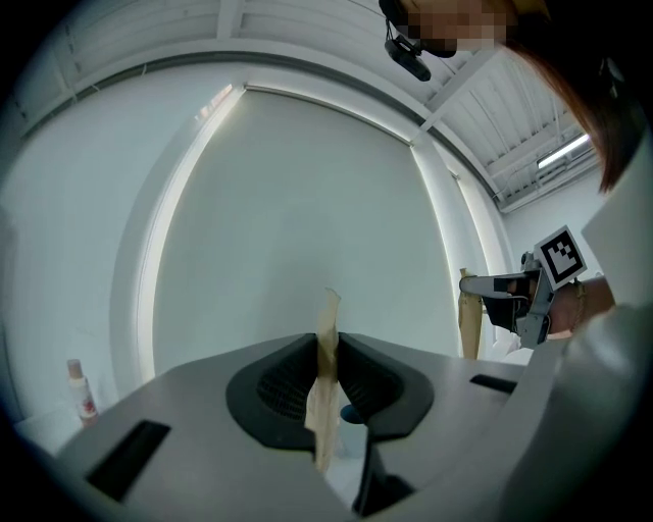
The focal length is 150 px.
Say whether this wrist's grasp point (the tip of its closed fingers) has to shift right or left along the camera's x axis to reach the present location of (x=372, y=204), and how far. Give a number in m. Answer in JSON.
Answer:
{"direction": "right", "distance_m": 0.250}

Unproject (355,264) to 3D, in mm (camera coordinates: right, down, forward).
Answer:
(126, 23, 636)

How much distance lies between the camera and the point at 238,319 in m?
0.42

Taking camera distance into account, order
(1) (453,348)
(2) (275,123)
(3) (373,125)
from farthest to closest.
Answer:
(3) (373,125)
(1) (453,348)
(2) (275,123)

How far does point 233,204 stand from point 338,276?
1.584 feet

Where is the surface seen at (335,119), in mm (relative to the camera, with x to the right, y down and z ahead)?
(76, -1077, 950)

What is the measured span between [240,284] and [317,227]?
358 millimetres

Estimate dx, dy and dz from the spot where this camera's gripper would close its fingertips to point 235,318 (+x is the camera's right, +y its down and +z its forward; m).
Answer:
(-0.282, 0.128, 0.305)

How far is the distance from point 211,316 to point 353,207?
2.381 ft

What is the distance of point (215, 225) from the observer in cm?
46.3

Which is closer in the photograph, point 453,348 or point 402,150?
point 453,348

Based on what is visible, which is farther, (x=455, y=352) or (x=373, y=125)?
(x=373, y=125)

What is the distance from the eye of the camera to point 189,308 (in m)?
0.37

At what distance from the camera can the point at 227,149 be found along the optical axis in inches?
21.78

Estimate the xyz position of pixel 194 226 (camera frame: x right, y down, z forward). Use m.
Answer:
(-0.448, -0.111, 0.431)

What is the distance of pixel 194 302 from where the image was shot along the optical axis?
0.38m

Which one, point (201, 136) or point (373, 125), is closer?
point (201, 136)

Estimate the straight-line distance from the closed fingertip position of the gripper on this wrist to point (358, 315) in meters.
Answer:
0.51

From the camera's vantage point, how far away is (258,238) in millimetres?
512

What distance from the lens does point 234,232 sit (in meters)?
0.48

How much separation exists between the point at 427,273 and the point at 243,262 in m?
0.95

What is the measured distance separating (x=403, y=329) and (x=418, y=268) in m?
0.36

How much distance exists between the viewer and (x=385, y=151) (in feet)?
3.51

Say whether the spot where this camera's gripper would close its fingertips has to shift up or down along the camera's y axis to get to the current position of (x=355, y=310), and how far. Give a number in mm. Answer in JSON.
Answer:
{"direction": "down", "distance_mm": 146}

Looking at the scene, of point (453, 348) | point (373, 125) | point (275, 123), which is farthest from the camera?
point (373, 125)

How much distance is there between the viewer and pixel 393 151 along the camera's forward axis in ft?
3.73

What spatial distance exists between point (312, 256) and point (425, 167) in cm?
150.0
